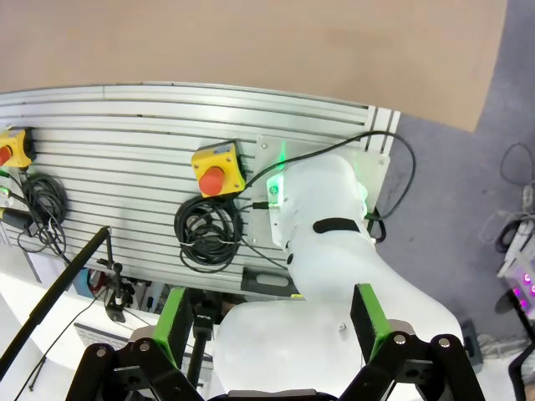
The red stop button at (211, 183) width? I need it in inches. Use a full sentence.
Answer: From the image, the width of the red stop button at (211, 183) is estimated at 1.8 in.
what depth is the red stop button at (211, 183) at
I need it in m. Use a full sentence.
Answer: The red stop button at (211, 183) lies at roughly 0.457 m from the camera.
